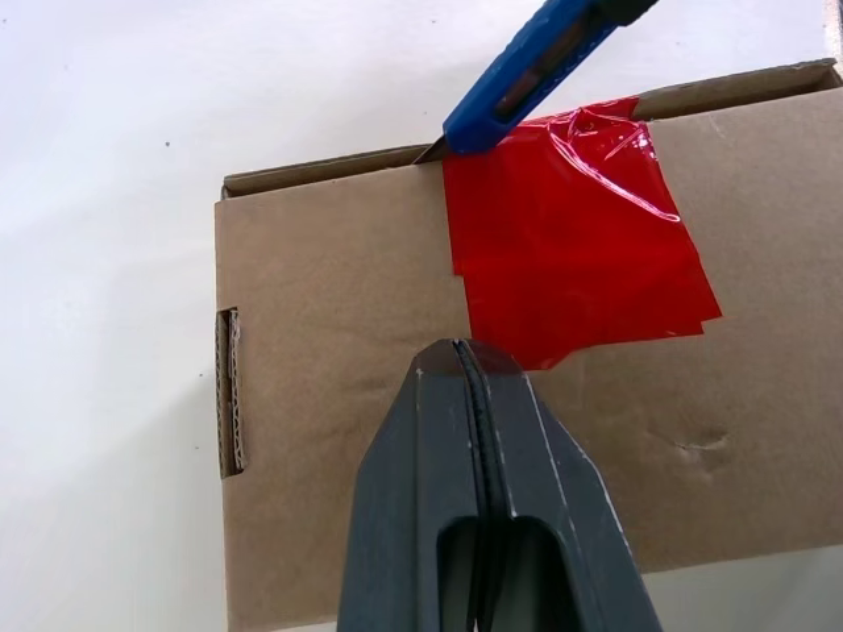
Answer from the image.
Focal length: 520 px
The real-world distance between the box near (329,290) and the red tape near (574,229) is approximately 53 millimeters.
